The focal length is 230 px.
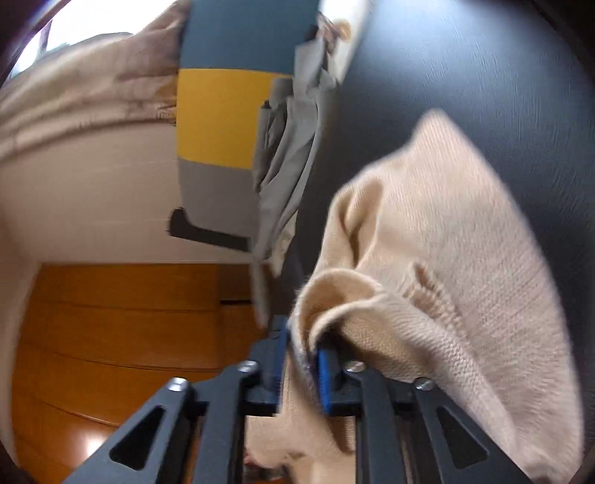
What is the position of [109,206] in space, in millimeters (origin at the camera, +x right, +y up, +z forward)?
(-1119, 328, 1004)

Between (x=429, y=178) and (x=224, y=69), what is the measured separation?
0.756 m

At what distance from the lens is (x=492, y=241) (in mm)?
62

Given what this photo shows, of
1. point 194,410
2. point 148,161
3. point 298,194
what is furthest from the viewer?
point 148,161

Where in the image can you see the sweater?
[465, 260]

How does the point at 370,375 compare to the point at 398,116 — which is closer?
the point at 370,375

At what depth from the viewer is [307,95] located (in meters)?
0.421

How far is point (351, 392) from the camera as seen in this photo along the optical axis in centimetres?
6.4

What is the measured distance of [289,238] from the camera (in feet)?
2.245

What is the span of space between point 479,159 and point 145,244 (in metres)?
1.647

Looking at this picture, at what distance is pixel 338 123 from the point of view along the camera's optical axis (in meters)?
0.182

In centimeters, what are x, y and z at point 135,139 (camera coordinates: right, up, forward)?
(-79.1, 59.9, 80.0)

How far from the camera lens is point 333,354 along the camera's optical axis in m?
0.081

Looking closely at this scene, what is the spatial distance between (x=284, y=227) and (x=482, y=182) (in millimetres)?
658

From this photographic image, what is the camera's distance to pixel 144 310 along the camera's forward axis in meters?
1.198

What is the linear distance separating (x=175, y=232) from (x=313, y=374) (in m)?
1.274

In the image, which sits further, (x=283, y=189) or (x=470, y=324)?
(x=283, y=189)

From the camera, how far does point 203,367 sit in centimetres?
110.0
